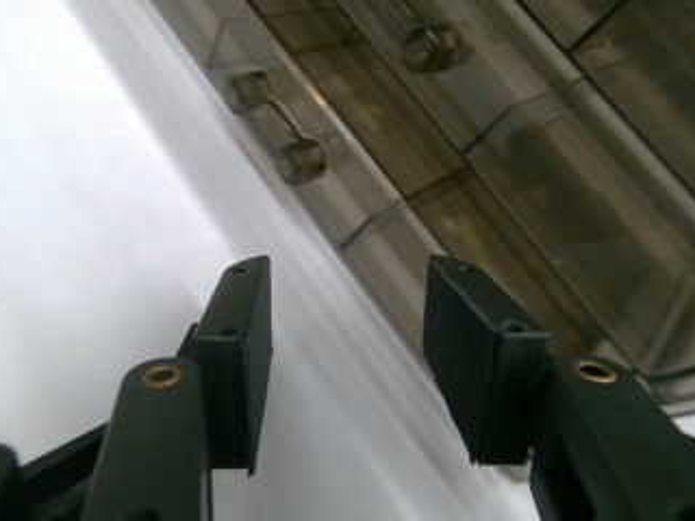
Depth reading at the surface at (409, 142) (m)?
Answer:
0.135 metres.
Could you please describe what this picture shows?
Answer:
Two dark gripper fingers are open above a white surface, next to a see-through plastic unit that looks like a set of small drawers with clear knobs.
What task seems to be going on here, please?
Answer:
The gripper may be getting ready to open or close a clear drawer, though the photo alone doesn't confirm it.
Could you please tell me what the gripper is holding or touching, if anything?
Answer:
Nothing, as far as I can see.
how far away is the surface at (650, 137) from the camera in this shot
Report lengths in m.
Answer:
Depth: 0.100 metres.
Find the distance between the surface at (687, 70) and the camera. Report lengths in m.
Answer:
About 0.093 metres.
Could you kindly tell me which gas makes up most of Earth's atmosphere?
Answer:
Nitrogen.
Give me the range from the camera to the small drawer handle at (276, 124). Report lengths in m.
Answer:
About 0.126 metres.
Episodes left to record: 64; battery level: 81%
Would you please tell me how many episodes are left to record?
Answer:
There are 64 episodes left to record.
